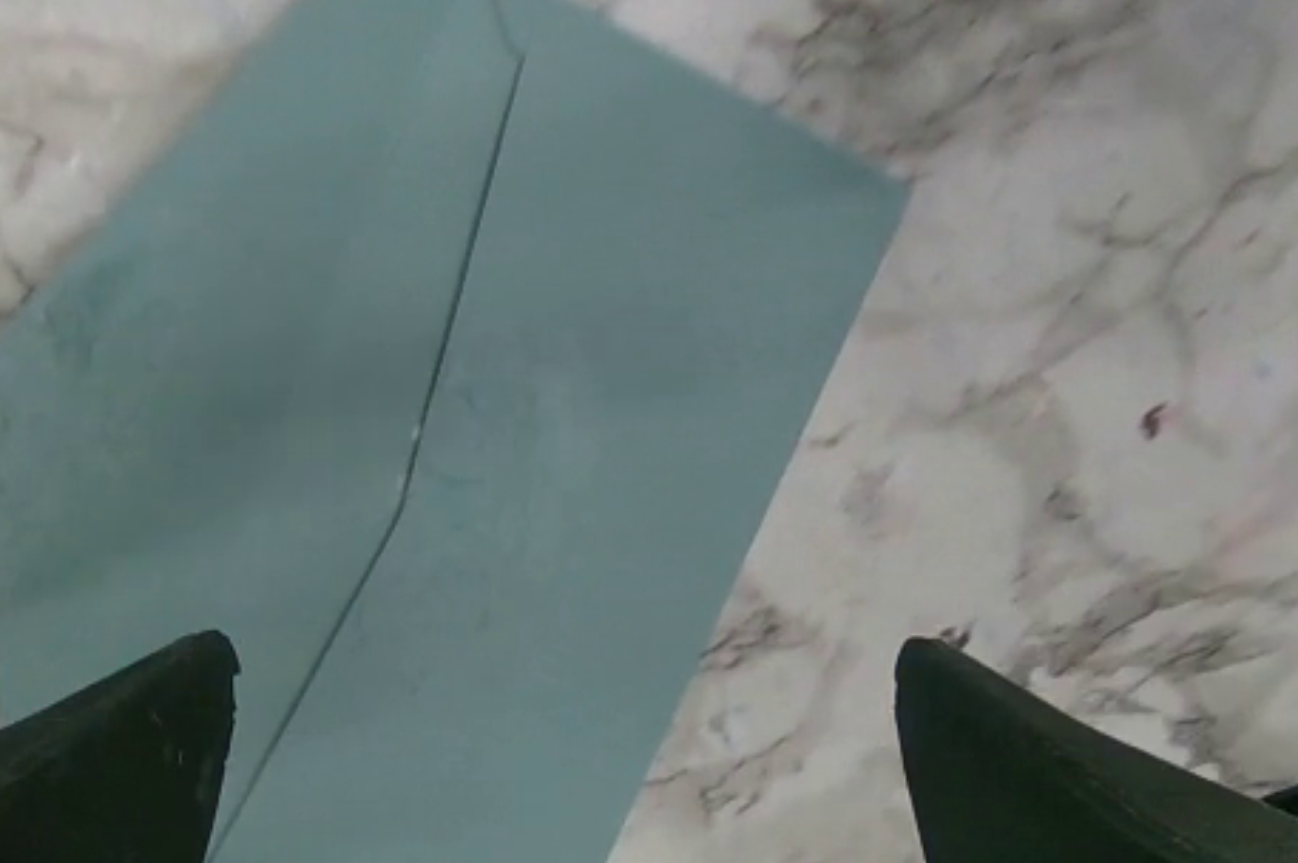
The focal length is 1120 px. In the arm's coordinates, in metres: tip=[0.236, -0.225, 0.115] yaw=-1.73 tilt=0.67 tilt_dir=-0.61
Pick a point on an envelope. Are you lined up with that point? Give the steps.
Envelope: at (418, 393)
Where the gripper would land if it went straight down: (428, 488)
Gap right in the image ≈ -0.001 m
Gap up in the image ≈ 0.021 m
Image right, in the arm's axes = (cos(yaw), sin(yaw)) = (cos(-1.73), sin(-1.73)) = (-0.159, -0.987)
Image up, in the arm's axes = (-sin(yaw), cos(yaw)) = (0.987, -0.159)
Move = gap right · image right + gap up · image up = -0.001 · (-0.159, -0.987) + 0.021 · (0.987, -0.159) = (0.021, -0.002) m
Target = tip + move = (0.236, -0.225) + (0.021, -0.002) = (0.257, -0.227) m
Distance to move = √(0.021² + (-0.002)²) = 0.021 m
Lined up (within 0.02 m)? 0.021 ≥ 0.02, so no
